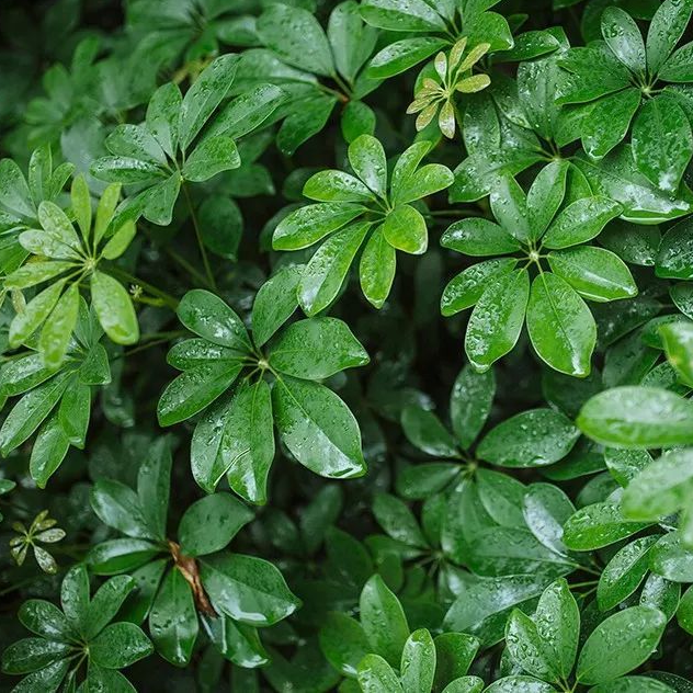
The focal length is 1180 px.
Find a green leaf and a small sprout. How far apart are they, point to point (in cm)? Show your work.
Green leaf: at (644, 419), depth ≈ 63.3 cm
Small sprout: at (449, 86), depth ≈ 77.0 cm
Offset across the image ≈ 23.6 cm
Depth offset = 77.0 - 63.3 = 13.7 cm
Distance = √(offset across the image² + depth offset²) = √(23.6² + 13.7²) = 27.3 cm
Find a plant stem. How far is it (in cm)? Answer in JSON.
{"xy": [200, 239], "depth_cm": 88.0}
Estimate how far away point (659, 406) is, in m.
0.636
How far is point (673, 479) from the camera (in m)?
0.621
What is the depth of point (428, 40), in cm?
80.2
